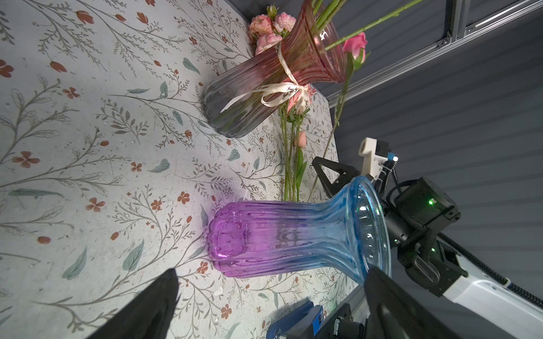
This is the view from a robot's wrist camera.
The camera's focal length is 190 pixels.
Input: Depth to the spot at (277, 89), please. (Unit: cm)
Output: 24.9 centimetres
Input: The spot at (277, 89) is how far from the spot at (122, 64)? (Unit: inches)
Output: 8.0 inches
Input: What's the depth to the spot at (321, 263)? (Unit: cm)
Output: 18.9 centimetres
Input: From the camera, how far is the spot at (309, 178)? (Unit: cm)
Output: 57.0 centimetres
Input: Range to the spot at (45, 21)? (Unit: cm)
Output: 19.9 centimetres
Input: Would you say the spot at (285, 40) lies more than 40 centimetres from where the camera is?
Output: no
